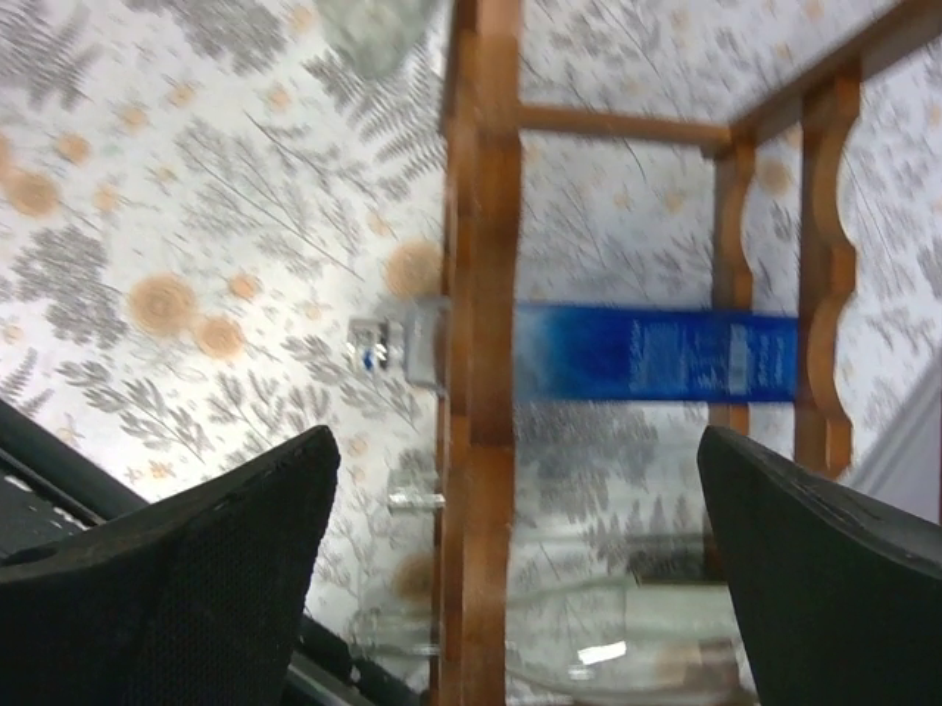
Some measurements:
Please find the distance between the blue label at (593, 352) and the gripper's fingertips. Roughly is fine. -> The fingertips are 24 centimeters from the blue label at (593, 352).
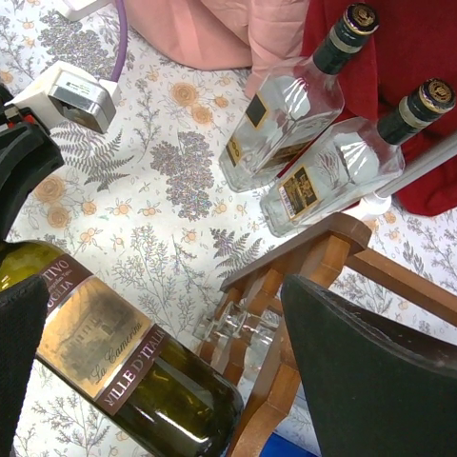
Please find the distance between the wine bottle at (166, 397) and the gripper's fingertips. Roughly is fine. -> The fingertips are 15 centimeters from the wine bottle at (166, 397).
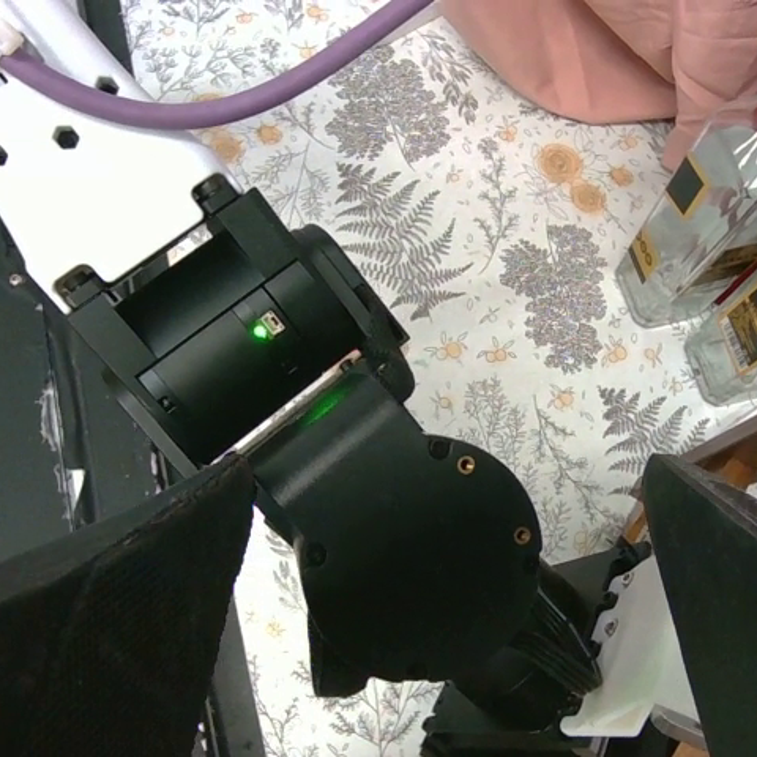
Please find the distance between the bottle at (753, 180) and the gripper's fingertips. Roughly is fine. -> The fingertips are 31 centimeters from the bottle at (753, 180).
